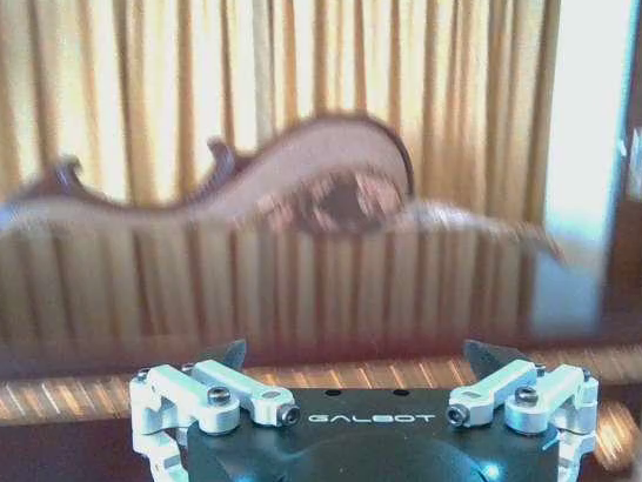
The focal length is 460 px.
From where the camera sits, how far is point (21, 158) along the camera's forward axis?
2.267m

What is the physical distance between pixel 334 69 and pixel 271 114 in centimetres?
40.6

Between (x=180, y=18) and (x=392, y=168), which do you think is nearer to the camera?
(x=392, y=168)

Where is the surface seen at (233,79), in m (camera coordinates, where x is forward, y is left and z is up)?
(2.289, 0.433, 0.802)

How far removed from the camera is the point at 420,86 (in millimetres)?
2448

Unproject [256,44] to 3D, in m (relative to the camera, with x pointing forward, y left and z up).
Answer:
(2.266, 0.314, 0.969)

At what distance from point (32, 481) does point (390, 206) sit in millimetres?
1464

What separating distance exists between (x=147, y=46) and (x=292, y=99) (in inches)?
29.11

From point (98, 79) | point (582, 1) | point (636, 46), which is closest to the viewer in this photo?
point (636, 46)

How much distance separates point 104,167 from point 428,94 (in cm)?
172.1

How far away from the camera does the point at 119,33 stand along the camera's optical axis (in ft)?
7.195

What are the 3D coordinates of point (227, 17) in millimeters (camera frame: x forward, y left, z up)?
(2237, 453, 1088)

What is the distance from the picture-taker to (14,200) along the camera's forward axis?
1773mm

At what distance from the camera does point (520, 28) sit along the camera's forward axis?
8.092 ft

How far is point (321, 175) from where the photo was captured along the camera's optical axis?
1.665m

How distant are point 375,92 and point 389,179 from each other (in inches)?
35.88

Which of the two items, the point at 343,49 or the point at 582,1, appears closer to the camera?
the point at 582,1

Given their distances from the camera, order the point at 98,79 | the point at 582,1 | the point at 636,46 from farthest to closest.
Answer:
the point at 98,79, the point at 582,1, the point at 636,46

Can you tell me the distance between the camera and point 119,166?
228.6cm

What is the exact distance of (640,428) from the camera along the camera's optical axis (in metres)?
0.364

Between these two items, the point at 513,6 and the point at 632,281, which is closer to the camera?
the point at 632,281

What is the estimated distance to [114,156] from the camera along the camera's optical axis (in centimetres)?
228.5

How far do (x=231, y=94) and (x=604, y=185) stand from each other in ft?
5.680
